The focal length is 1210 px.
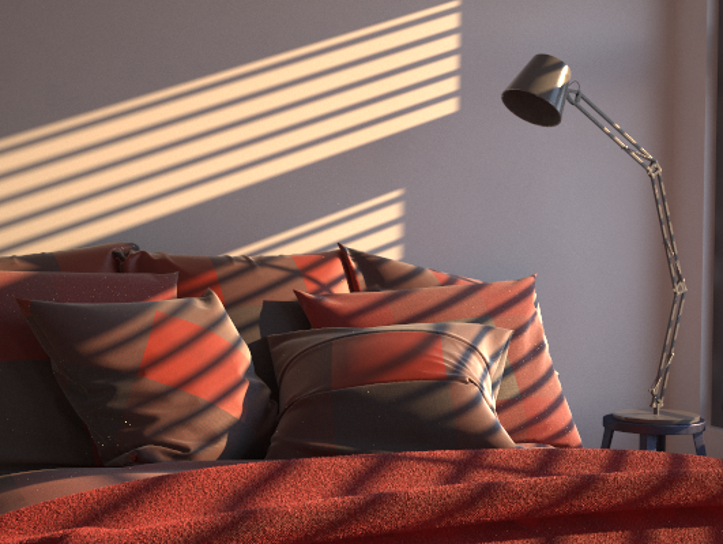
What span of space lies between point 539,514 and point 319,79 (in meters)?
2.24

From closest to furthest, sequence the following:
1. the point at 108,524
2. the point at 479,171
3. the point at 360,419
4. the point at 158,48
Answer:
the point at 108,524 < the point at 360,419 < the point at 158,48 < the point at 479,171

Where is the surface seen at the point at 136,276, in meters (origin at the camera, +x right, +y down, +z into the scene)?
(-0.60, 0.01, 3.28)

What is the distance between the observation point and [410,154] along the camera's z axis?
3.99m

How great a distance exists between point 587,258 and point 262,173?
47.9 inches

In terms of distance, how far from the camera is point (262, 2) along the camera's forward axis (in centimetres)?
380

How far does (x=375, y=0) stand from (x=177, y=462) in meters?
1.87

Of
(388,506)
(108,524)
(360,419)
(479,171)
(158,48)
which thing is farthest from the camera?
(479,171)

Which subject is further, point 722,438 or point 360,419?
point 722,438

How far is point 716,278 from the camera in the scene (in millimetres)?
4193

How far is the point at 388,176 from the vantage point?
396cm

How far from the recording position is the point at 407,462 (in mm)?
2213

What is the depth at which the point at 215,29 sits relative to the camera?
3747 millimetres

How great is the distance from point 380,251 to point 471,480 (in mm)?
1826

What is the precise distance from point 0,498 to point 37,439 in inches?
14.1

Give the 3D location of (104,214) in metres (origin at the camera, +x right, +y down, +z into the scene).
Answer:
(-0.75, -0.17, 3.64)

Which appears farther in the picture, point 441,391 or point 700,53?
point 700,53

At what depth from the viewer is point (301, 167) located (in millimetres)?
3854

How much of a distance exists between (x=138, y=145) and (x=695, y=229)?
6.40ft

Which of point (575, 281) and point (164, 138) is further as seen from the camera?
point (575, 281)

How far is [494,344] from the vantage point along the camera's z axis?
3232 mm

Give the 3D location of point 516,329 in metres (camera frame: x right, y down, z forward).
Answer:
(0.44, 0.16, 3.38)

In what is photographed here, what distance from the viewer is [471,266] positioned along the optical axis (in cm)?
408
